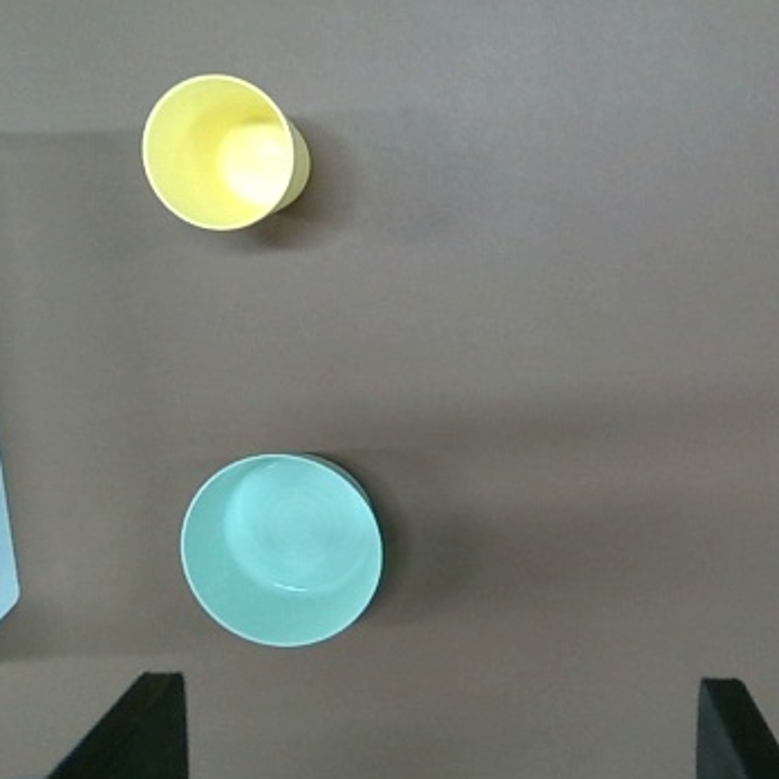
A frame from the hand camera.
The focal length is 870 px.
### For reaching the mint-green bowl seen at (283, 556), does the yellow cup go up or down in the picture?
Down.

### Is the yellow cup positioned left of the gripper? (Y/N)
Y.

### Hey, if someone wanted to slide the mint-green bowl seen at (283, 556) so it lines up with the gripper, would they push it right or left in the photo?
Right.

